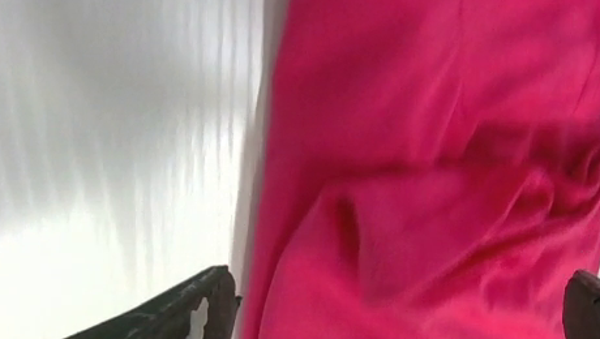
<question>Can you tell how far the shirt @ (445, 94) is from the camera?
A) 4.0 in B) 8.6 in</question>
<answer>B)</answer>
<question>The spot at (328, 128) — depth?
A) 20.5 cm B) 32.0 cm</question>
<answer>A)</answer>
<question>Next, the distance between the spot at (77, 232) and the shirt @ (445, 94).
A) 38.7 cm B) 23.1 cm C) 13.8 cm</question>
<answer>C)</answer>
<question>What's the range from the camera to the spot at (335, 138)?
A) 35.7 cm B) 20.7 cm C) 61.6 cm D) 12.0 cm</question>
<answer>B)</answer>
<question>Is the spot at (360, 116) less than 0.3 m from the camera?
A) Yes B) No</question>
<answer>A)</answer>
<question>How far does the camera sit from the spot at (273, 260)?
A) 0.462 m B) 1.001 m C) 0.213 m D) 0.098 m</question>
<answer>C)</answer>
